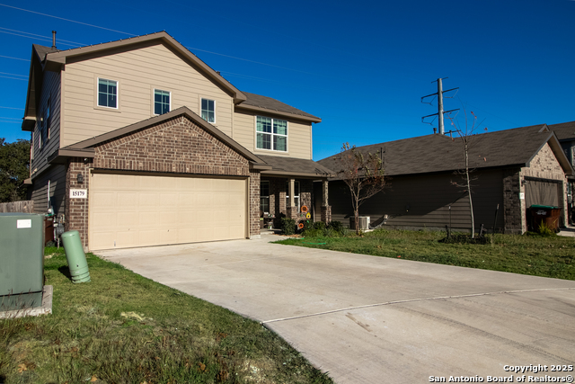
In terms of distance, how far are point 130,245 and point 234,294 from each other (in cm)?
699

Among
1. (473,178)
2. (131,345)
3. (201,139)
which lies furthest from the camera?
(473,178)

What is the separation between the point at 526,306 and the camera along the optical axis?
226 inches

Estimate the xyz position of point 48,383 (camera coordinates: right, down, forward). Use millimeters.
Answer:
(-1993, 1593, 3242)

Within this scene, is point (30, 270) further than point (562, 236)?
No

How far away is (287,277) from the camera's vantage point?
7.89m

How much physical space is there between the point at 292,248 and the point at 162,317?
7742mm

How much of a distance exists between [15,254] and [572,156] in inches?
1376

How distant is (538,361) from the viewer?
3.86 m

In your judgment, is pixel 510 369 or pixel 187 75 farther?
pixel 187 75

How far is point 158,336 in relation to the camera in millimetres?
4281

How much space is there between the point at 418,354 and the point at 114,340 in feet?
10.4

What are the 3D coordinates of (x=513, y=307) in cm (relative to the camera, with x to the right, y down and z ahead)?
(330, 168, 569)

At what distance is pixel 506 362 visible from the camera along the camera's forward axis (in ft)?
12.6

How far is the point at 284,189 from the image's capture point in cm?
1916

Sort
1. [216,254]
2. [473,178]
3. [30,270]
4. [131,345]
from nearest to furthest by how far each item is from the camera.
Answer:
[131,345] < [30,270] < [216,254] < [473,178]

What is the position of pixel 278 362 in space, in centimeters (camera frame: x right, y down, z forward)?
(-9, 169, 386)

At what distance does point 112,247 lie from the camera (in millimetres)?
11859

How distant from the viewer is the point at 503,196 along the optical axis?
54.0ft

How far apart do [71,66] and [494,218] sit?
17.4 metres

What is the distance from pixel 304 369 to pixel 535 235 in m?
15.4

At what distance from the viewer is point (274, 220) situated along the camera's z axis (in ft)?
63.2

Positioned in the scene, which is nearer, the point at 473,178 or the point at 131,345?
the point at 131,345
